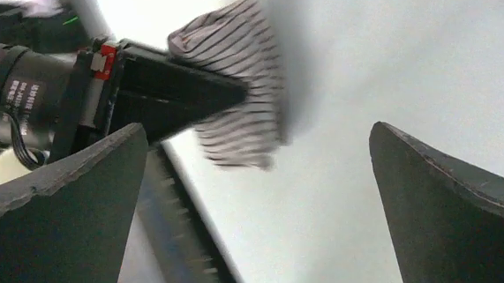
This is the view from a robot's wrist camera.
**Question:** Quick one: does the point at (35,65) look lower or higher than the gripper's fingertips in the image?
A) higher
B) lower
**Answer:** A) higher

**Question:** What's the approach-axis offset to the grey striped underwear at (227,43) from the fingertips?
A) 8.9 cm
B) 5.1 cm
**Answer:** A) 8.9 cm

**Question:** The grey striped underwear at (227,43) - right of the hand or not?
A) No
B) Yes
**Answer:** A) No

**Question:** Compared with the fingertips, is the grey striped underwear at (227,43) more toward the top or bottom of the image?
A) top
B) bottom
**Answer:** A) top

